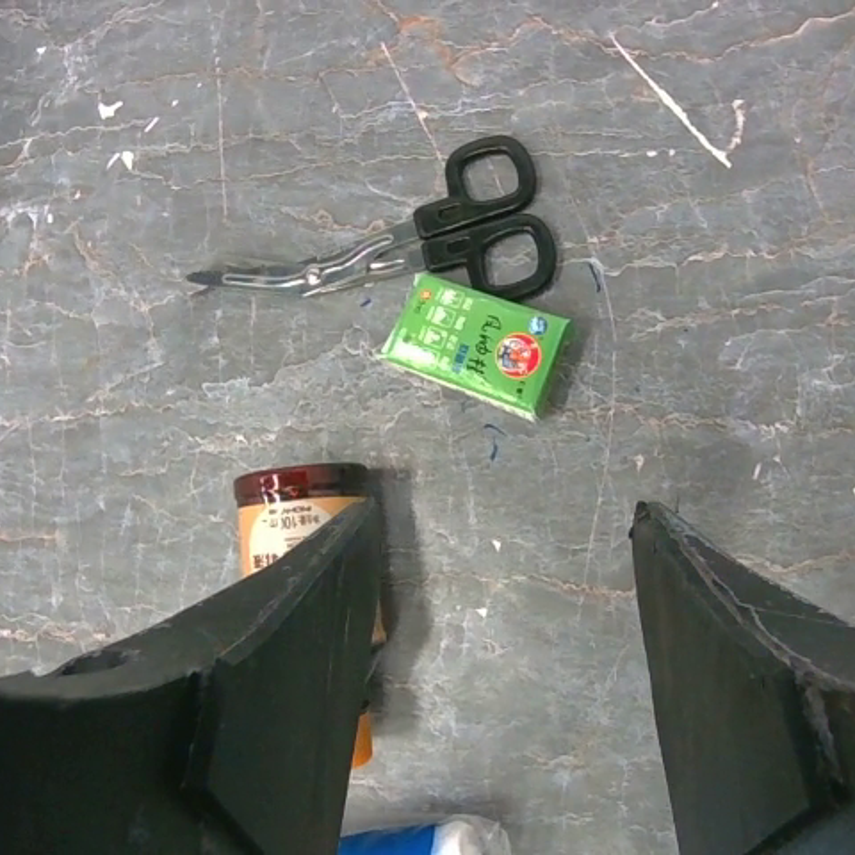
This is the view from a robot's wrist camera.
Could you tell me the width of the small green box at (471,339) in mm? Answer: 33 mm
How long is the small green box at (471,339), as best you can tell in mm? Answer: 56 mm
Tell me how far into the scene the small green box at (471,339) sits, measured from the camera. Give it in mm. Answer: 262 mm
